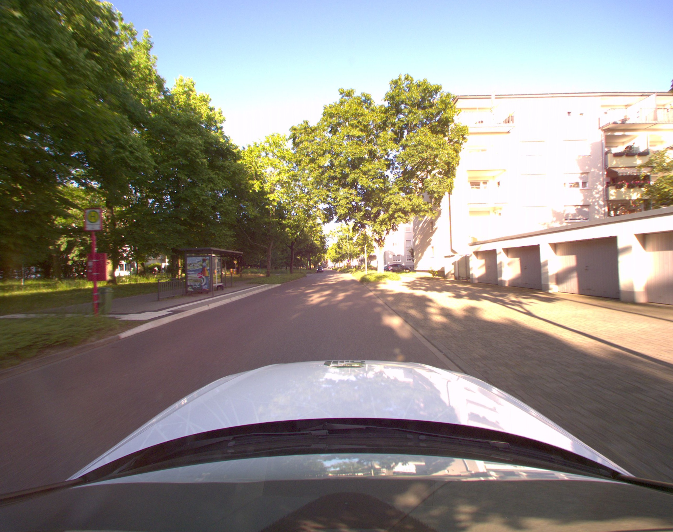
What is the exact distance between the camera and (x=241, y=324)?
262 inches

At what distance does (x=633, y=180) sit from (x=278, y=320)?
32.8 meters

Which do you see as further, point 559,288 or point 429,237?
point 429,237

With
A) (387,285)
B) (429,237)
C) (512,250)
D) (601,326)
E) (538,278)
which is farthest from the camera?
(429,237)

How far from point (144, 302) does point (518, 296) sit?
14750 millimetres

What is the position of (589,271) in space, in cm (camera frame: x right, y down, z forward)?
(851, 23, 862)

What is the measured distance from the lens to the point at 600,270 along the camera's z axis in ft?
27.2

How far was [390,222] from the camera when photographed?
20660 mm

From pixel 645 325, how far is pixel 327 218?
79.2ft

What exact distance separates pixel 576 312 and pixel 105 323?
11.6 metres

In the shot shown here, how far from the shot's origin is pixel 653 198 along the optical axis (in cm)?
1112

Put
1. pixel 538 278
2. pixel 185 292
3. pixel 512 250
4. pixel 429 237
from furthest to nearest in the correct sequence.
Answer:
pixel 429 237 > pixel 185 292 > pixel 512 250 > pixel 538 278

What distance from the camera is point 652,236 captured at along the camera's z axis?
689cm

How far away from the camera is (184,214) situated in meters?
17.0

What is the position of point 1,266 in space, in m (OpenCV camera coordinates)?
(-11.86, 0.05, 8.79)

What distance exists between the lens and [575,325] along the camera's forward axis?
5299 mm

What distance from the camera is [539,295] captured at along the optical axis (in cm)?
921

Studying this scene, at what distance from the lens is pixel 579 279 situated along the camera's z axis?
9033mm

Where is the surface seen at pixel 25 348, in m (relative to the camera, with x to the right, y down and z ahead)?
(-5.51, 1.46, 4.40)

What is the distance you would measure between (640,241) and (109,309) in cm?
1491

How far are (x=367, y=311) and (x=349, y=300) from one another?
8.73ft

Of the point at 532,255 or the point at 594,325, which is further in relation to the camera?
the point at 532,255

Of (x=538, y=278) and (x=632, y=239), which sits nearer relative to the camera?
(x=632, y=239)
